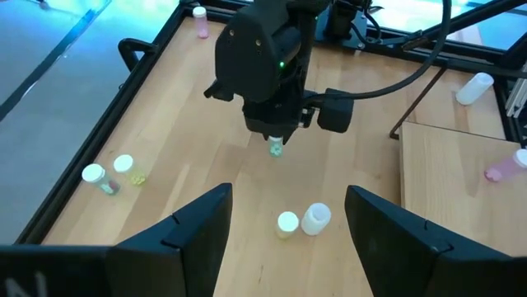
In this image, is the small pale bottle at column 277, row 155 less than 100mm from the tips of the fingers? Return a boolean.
false
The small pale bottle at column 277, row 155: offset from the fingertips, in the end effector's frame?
0.8cm to the right, 10.7cm down and 32.9cm forward
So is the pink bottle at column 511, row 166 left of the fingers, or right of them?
right
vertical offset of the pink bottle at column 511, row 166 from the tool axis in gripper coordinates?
9.3cm down
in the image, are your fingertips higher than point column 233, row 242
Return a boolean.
true
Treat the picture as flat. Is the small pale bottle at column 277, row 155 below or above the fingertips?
above
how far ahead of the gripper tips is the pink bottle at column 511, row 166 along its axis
25.0cm
